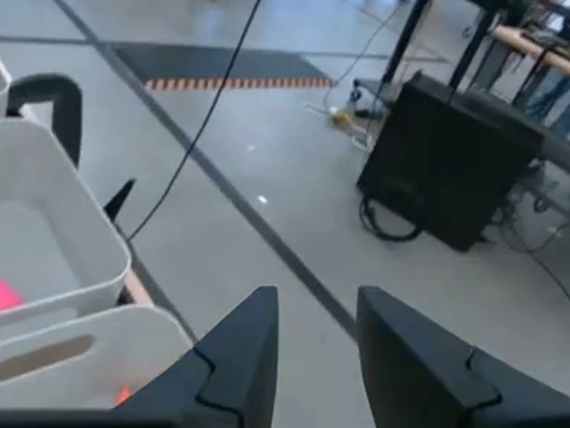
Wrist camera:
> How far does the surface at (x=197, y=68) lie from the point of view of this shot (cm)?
292.3 cm
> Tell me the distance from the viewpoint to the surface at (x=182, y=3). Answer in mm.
3821 mm
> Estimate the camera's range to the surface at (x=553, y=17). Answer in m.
2.739 m
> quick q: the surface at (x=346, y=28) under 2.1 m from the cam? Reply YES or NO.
NO
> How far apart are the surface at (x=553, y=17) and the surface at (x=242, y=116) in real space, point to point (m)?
1.808 m
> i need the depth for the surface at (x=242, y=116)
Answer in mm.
2611 mm
